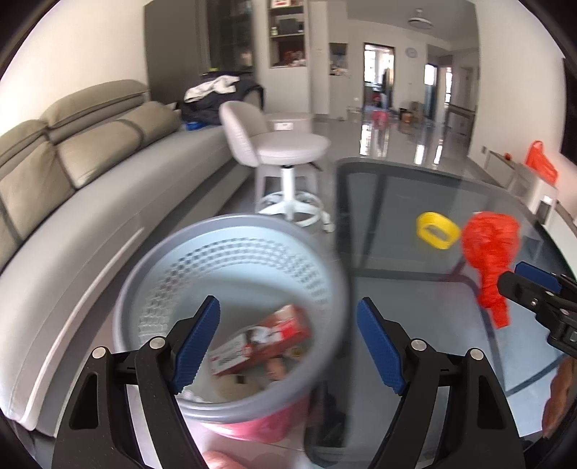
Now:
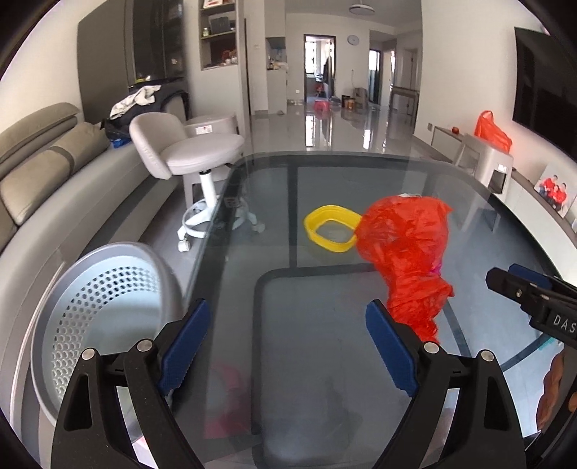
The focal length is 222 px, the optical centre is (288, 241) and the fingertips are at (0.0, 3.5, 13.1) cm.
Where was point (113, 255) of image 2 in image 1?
[237, 224]
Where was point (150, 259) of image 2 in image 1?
[293, 233]
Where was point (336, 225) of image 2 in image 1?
[436, 229]
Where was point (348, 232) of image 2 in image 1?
[446, 236]
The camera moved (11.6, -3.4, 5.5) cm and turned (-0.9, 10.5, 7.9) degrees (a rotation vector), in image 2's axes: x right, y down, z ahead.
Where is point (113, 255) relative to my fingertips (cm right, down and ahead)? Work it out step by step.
Match in image 1: (237, 224)
Lens distortion: too large to triangulate
Estimated depth ≈ 23.6 cm
Right of the camera ≈ -24.4 cm
Down from the camera ≈ 1.9 cm
From the fingertips = (right, down, depth) - fingertips = (-24.4, 1.9, 23.6) - (0.0, 3.5, 13.1) = (-24.4, -1.6, 10.5) cm
If I closed now, would that point be between the fingertips? no
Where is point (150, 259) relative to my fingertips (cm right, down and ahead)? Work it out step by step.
Match in image 1: (293, 233)
Lens distortion: too large to triangulate
Estimated depth ≈ 21.0 cm
Right of the camera ≈ -15.2 cm
Down from the camera ≈ 2.0 cm
From the fingertips = (right, down, depth) - fingertips = (-15.2, 2.0, 21.0) - (0.0, 3.5, 13.1) = (-15.2, -1.5, 7.9) cm
If I closed now, would that point be between the fingertips? no
